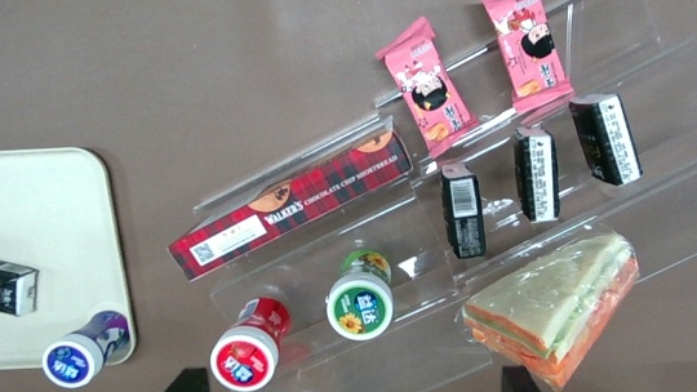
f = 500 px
Input: Gripper needs to face the small black box at [461, 194]. What's the shift across and up/down in cm?
Output: right 6.6 cm, up 2.5 cm
Input: Forward gap along the tool axis between gripper tips and the small black box at [461, 194] in cm?
Output: 26.3 cm
